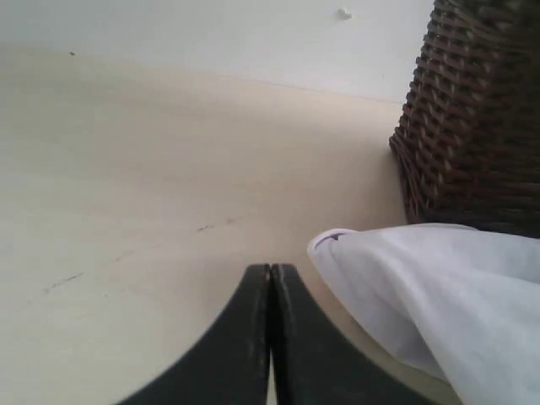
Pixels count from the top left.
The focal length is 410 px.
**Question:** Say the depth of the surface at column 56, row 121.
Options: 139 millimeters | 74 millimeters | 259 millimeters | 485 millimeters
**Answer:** 485 millimeters

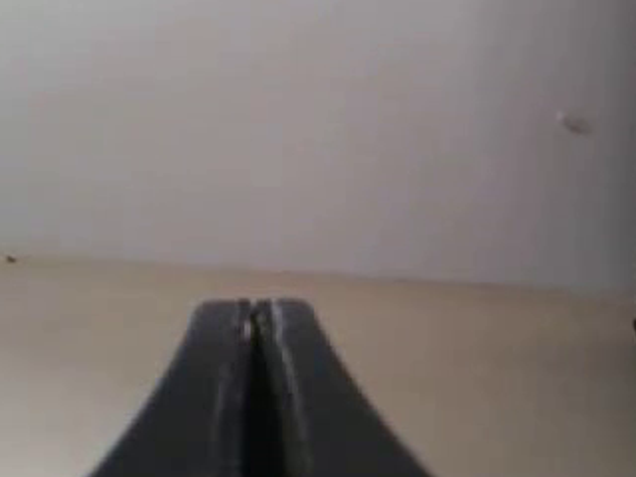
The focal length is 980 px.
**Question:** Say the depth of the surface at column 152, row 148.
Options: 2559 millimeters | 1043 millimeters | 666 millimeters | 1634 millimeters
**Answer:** 666 millimeters

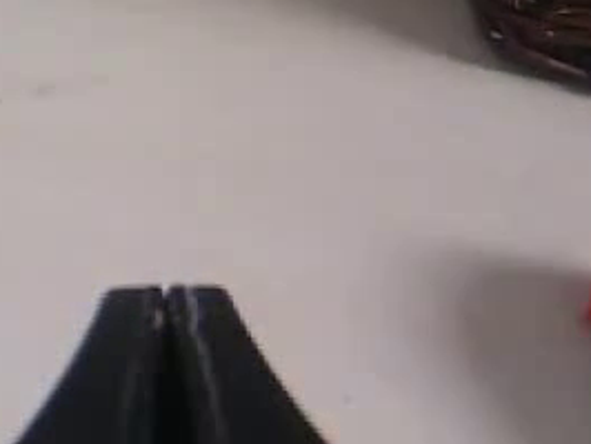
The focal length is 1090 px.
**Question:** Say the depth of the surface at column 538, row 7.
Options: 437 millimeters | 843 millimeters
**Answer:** 437 millimeters

